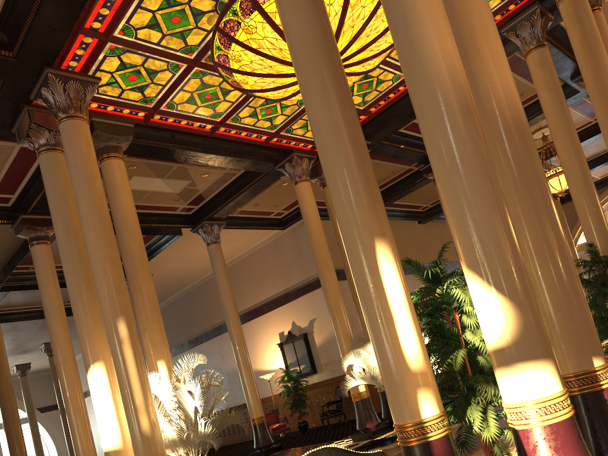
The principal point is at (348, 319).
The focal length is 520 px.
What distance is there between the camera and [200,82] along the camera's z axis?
7811 mm

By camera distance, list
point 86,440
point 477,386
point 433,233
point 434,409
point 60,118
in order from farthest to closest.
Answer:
1. point 433,233
2. point 86,440
3. point 60,118
4. point 477,386
5. point 434,409

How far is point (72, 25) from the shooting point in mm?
5726

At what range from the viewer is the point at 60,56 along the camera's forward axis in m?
6.47

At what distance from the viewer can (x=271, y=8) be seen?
6.34m

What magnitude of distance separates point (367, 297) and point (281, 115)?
23.1 ft

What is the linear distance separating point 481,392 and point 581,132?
13864 mm

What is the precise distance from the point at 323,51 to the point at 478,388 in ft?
8.68

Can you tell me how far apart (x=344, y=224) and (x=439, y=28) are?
129 centimetres

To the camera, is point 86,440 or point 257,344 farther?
point 257,344

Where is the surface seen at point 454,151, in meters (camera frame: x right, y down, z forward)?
(0.62, -0.97, 2.96)

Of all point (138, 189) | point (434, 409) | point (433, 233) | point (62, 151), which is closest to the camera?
point (434, 409)

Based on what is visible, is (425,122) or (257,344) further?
(257,344)

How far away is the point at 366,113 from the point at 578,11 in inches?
170

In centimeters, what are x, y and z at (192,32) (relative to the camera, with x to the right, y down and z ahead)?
(-205, -376, 675)

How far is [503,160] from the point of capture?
11.9 feet

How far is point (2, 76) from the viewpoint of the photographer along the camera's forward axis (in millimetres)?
6166

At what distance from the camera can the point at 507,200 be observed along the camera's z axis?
3639 mm

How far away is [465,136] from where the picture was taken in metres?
2.96

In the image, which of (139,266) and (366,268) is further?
(139,266)

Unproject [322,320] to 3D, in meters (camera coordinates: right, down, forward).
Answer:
(-0.68, 0.01, 15.52)

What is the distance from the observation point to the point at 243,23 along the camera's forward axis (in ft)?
21.4

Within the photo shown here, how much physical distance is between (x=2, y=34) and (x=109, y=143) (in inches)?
74.9
